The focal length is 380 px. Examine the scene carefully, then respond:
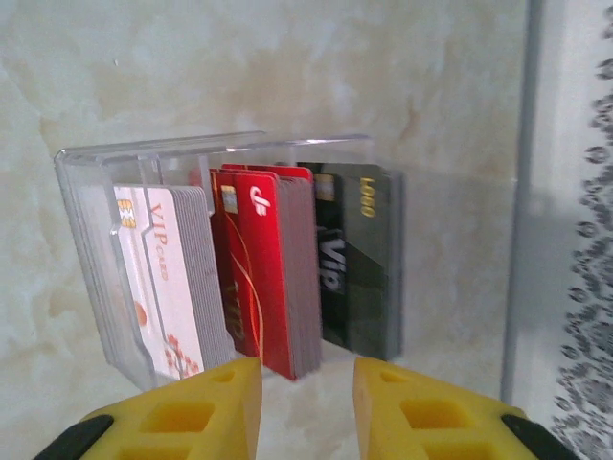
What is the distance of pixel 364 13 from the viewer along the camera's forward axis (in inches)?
8.20

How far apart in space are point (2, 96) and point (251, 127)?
0.102m

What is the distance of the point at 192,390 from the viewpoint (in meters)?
0.072

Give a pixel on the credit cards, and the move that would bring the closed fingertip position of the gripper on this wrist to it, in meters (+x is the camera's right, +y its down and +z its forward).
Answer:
(273,278), offset (-0.014, -0.018, 0.053)

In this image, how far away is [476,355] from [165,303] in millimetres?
299

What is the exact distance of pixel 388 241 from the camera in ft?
0.487

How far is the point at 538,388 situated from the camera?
37.7 cm

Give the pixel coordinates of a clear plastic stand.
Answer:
(87,241)

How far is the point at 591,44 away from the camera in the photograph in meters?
0.267

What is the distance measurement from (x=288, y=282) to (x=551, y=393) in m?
0.360

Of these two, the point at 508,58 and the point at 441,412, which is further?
the point at 508,58

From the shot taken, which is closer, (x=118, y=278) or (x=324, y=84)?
(x=118, y=278)

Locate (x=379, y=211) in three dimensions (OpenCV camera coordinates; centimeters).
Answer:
(2.8, -0.9, 14.6)

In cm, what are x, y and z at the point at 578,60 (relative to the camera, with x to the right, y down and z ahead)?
(20.1, -12.8, 27.5)

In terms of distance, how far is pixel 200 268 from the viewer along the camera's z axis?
0.143 metres

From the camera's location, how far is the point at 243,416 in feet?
0.225

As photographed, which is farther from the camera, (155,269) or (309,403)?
(309,403)

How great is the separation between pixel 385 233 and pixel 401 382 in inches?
3.12

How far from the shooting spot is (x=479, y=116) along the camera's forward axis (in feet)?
0.888
